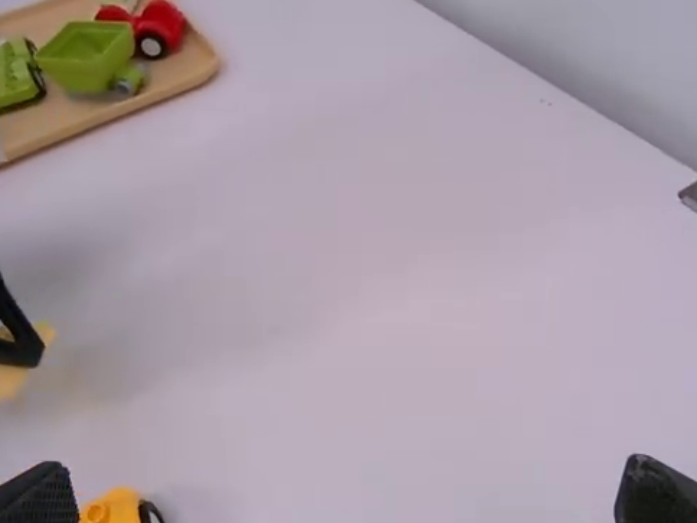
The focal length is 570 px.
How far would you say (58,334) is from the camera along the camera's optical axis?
0.340 m

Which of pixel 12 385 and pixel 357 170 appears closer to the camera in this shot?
pixel 12 385

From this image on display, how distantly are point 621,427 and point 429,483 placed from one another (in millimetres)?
97

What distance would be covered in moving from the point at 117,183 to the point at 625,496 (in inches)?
16.31

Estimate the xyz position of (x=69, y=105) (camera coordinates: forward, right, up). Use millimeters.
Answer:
(499, -247, 138)

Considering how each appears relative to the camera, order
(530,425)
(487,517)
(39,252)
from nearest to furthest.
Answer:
1. (487,517)
2. (530,425)
3. (39,252)

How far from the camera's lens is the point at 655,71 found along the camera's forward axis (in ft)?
1.312

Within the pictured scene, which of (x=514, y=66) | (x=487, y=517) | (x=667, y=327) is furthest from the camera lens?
(x=514, y=66)

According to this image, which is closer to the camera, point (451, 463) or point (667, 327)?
point (451, 463)

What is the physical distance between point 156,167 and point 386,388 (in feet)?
0.852

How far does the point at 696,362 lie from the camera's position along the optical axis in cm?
28.9

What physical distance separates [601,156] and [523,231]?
0.094 meters

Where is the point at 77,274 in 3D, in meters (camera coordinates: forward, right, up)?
(0.371, -0.180, -0.009)

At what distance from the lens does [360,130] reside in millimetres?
441

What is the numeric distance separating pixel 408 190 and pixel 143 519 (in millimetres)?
258

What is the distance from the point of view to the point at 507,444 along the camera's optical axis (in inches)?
10.64

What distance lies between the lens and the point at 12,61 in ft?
1.688

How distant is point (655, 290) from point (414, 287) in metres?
0.136

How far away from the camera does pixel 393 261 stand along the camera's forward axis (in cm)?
35.2

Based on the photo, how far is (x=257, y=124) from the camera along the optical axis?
0.459m

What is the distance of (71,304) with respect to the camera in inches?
13.97

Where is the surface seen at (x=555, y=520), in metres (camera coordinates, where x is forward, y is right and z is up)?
(0.245, 0.091, -0.115)

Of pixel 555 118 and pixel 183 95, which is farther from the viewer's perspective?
pixel 183 95
